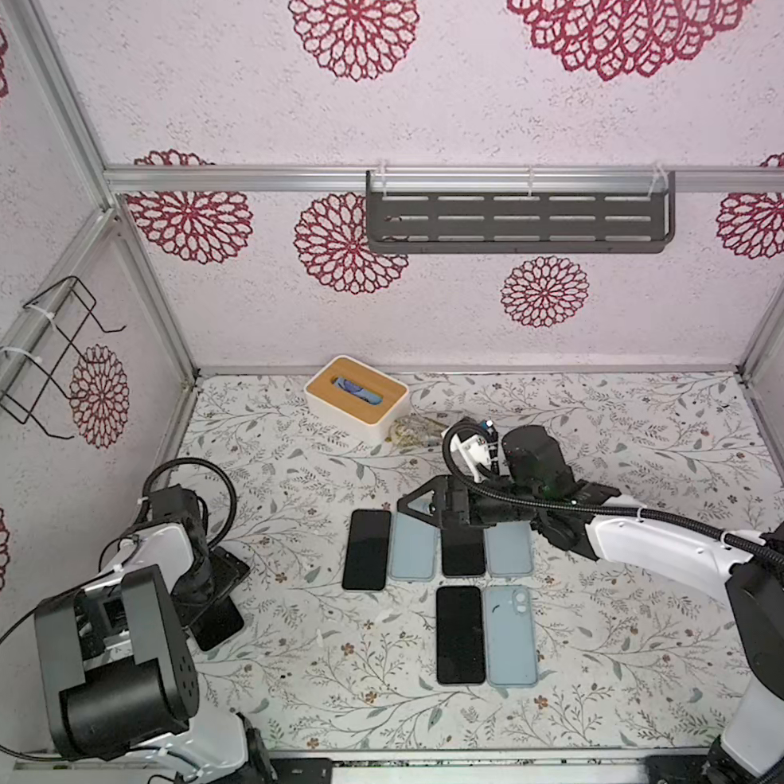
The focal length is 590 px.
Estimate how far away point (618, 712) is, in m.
0.823
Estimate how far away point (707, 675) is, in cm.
85.6
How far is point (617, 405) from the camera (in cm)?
118.6
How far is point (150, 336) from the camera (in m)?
1.153
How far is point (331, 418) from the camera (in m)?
1.101
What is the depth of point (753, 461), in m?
1.100
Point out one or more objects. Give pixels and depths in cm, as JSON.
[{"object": "black phone with screen", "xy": [462, 653], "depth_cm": 86.3}, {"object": "black phone", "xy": [368, 555], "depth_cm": 96.3}, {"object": "white tissue box wooden lid", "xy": [347, 395], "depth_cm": 112.1}, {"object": "black wire rack", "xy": [22, 378], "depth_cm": 73.9}]
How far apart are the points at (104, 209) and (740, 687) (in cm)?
120.9
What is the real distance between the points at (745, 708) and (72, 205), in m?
1.105
